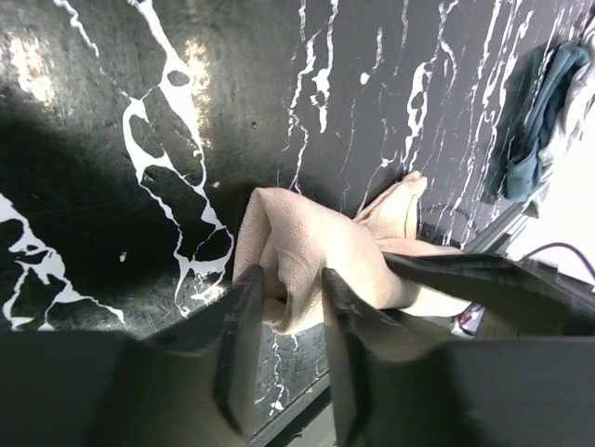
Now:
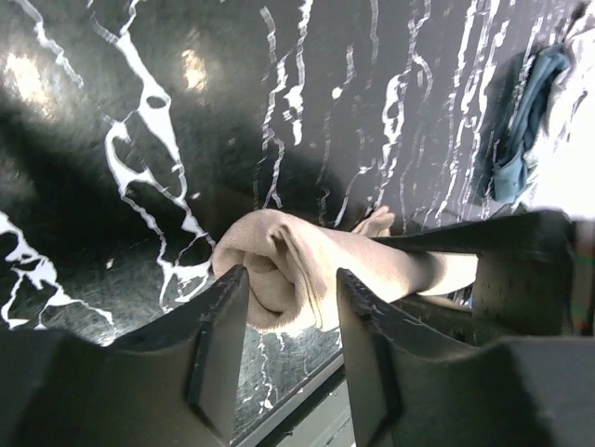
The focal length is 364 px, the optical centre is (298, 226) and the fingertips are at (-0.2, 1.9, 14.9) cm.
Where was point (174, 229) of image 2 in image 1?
[192, 220]
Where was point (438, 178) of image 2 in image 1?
[455, 173]
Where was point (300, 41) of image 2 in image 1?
[331, 19]
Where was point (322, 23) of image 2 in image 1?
[353, 1]
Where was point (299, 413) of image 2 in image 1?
[308, 415]
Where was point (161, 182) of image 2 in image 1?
[180, 169]
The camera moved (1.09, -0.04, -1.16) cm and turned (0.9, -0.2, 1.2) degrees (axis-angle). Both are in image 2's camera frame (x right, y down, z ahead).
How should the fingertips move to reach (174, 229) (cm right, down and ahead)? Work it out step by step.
Same point in image 1: (192, 220)
Lens distortion: small
With the camera's turn undone = (192, 220) rotated by (-0.9, 0.2, -1.2) degrees = (193, 228)
Disparity in x = 193 - 174 = 19 px
Pixels from centre = 193 - 298 = -105 px
Depth = (focal length * move right - pixels from centre * move ahead) / disparity = (364 * 1.09 - (-105) * (-1.16)) / 19 = (396.76 - 121.8) / 19 = 274.96 / 19 = 14.5 cm
Right of the camera = (x - centre x) * depth / focal length = (174 - 298) * 14.5 / 364 = -4.9 cm
Down from the camera = (y - centre y) * depth / focal length = (229 - 226) * 14.5 / 364 = 0.1 cm
Offset = (right, down, depth) - fingertips = (-4.9, 0.1, 14.5) - (-0.2, 1.9, 14.9) = (-4.7, -1.8, -0.4) cm
Would the fingertips close on that exact spot? maybe
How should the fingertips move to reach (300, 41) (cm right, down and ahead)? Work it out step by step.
Same point in image 1: (331, 19)
Lens distortion: small
With the camera's turn undone = (331, 19) rotated by (-0.9, 0.2, -1.2) degrees = (328, 26)
Disparity in x = 328 - 300 = 28 px
Pixels from centre = 328 - 298 = 30 px
Depth = (focal length * move right - pixels from centre * move ahead) / disparity = (364 * 1.09 - 30 * (-1.16)) / 28 = (396.76 - (-34.8)) / 28 = 431.56 / 28 = 15.4 cm
Right of the camera = (x - centre x) * depth / focal length = (300 - 298) * 15.4 / 364 = 0.1 cm
Down from the camera = (y - centre y) * depth / focal length = (41 - 226) * 15.4 / 364 = -7.8 cm
Offset = (right, down, depth) - fingertips = (0.1, -7.8, 15.4) - (-0.2, 1.9, 14.9) = (0.3, -9.7, 0.5) cm
Would the fingertips close on that exact spot? no
